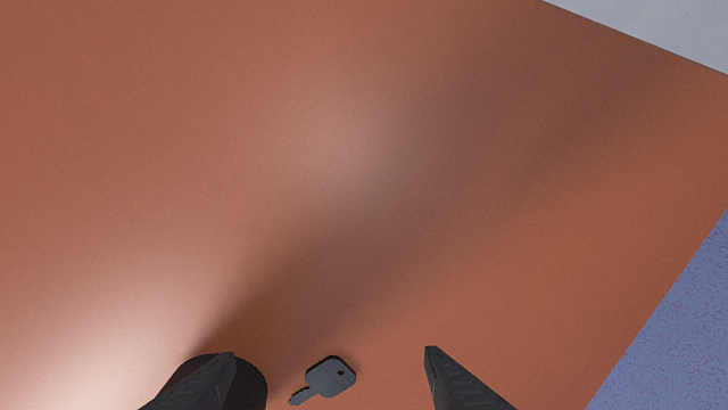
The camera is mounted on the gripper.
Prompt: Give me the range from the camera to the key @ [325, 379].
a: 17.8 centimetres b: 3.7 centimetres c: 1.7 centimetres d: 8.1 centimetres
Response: a

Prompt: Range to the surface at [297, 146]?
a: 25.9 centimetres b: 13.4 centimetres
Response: b

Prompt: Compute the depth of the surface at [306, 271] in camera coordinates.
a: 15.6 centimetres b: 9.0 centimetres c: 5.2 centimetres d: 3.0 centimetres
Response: a

